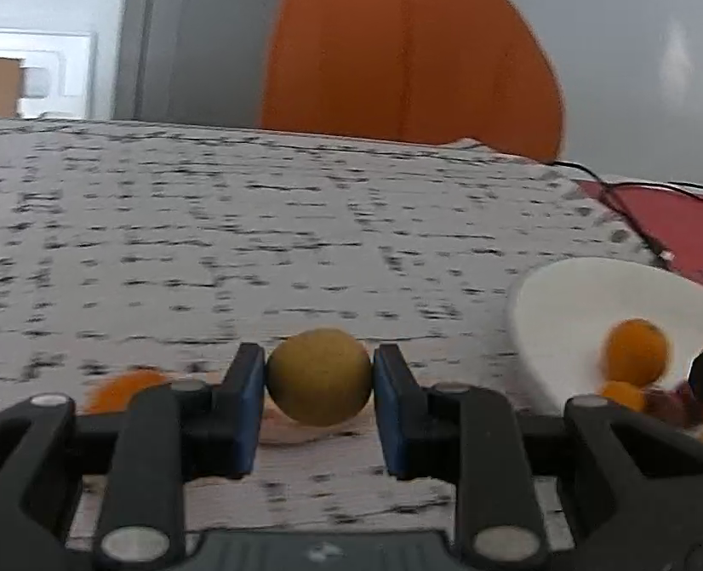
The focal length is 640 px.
<question>distance from camera to the surface at (419, 328)?</question>
<answer>329 millimeters.</answer>
<question>I want to know how far the surface at (635, 539) is from the camera.</question>
<answer>61 millimeters.</answer>
<question>Out of the surface at (602, 144) and the surface at (126, 94), which is closer in?</question>
<answer>The surface at (602, 144).</answer>
